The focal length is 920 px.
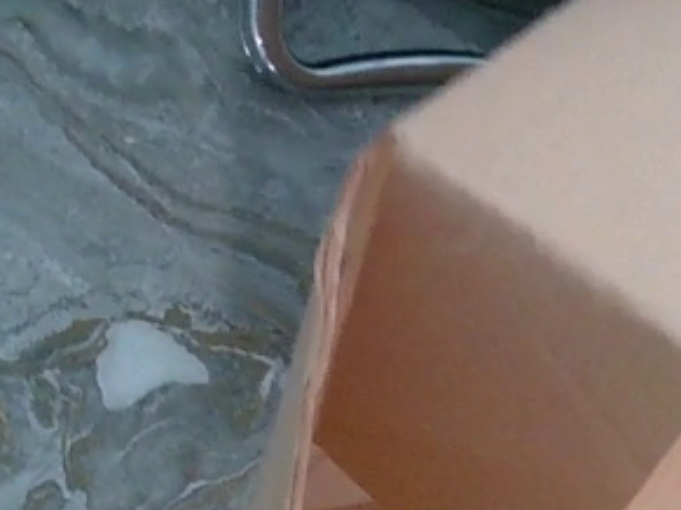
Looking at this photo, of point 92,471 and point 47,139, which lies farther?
point 47,139

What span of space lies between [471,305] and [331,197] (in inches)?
5.45

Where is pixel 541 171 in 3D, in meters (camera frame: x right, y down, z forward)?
(0.018, -0.007, 0.082)

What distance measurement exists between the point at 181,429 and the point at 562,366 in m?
0.115

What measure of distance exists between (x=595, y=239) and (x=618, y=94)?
0.019 meters

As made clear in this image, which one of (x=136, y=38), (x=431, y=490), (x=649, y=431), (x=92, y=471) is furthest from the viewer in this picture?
(x=136, y=38)

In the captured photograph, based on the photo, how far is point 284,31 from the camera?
0.222m

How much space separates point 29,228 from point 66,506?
5.8cm

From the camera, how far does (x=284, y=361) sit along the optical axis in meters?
0.198

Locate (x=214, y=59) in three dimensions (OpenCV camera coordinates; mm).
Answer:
(-31, -48, 231)

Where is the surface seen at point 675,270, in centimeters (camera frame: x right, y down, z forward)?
(2.9, 0.1, 7.7)

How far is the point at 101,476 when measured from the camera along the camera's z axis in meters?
0.174

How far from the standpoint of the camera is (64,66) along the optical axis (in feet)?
0.705

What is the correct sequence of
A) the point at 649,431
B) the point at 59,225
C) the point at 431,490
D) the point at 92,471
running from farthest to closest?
the point at 59,225 > the point at 92,471 > the point at 431,490 > the point at 649,431

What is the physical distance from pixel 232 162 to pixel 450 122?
0.138m

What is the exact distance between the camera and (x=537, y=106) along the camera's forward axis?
87 mm

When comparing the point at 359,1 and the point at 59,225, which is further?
the point at 359,1

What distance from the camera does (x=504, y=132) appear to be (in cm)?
8.5

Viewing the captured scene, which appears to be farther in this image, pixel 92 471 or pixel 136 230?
pixel 136 230

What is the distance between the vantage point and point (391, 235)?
3.45 inches

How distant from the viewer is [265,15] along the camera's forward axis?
21.7 cm

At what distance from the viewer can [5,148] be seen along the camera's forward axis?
20.0 centimetres

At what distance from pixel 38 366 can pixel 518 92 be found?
124mm
